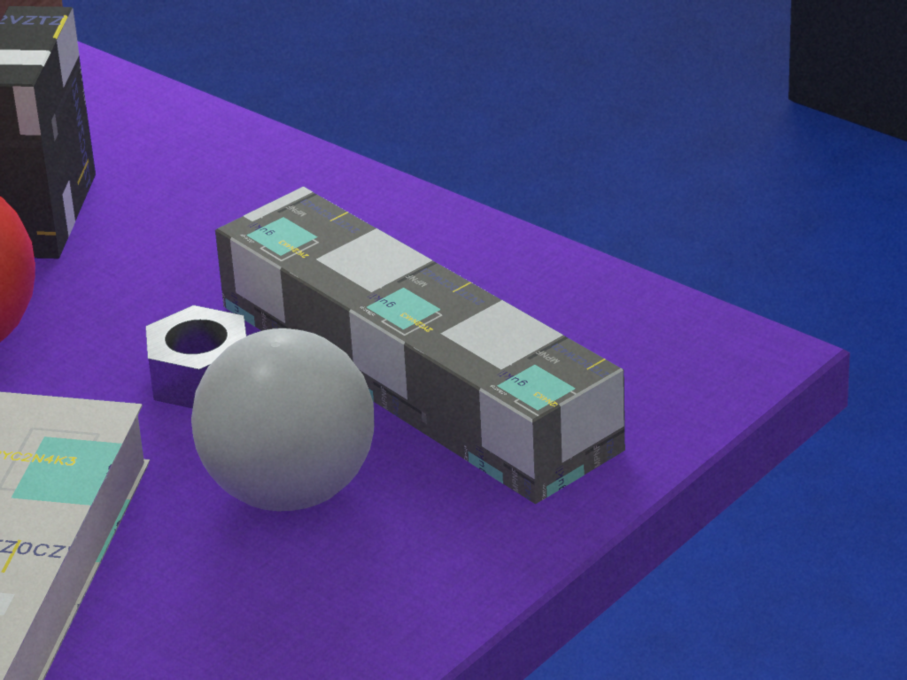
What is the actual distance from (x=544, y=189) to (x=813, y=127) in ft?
0.92

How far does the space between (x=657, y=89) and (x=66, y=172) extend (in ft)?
5.25

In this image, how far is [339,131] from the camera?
268.1 centimetres

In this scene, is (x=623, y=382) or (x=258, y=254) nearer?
(x=623, y=382)

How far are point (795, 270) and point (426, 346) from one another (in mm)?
1447

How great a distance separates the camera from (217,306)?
1.13 m

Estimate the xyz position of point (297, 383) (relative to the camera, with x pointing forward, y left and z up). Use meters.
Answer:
(0.974, 0.055, -0.016)

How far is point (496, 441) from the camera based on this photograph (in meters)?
1.01

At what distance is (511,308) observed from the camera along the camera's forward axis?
41.25 inches

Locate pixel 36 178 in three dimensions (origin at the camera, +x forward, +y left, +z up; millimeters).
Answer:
(1141, 173, 67)

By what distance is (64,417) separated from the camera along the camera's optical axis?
1022 mm

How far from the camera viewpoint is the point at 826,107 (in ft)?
8.71

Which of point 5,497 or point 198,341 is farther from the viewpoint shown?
point 198,341

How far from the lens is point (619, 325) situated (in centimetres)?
110.4

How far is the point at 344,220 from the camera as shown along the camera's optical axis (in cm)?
110.6

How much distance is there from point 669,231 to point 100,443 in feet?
5.04

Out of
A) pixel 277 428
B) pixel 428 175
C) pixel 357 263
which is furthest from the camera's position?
pixel 428 175
